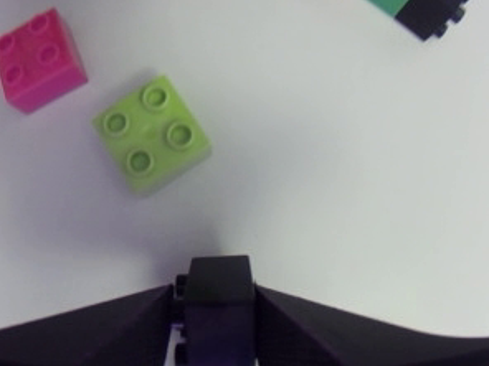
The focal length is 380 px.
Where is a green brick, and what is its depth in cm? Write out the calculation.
Location: (152, 134)
Edges: (114, 159), (189, 111)
Apparent size = √((189 - 114)² + (159 - 111)²) = 89 px
Physical size ≈ 3.1 cm
Distance from the camera = focal length × physical size / apparent size = 380 × 3.1 / 89 = 13.2 cm
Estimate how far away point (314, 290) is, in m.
0.14
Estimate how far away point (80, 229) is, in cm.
14.3
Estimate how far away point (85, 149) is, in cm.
14.5
